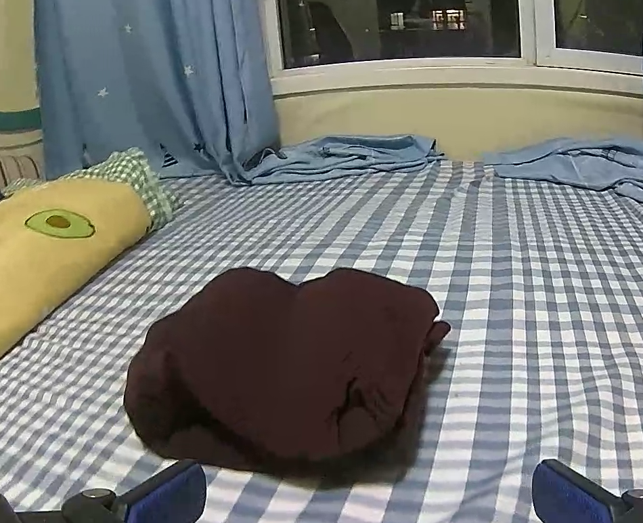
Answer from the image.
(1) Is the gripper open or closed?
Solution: Open
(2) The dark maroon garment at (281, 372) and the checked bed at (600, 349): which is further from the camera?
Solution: The checked bed.
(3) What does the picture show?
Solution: A bundled dark maroon cloth lies on a checked bed between gripper fingers, with a yellow pillow, blue curtains and a window behind.
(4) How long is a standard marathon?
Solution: A marathon is about 42.2 kilometres long.
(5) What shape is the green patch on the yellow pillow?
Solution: Roughly oval, like an avocado half
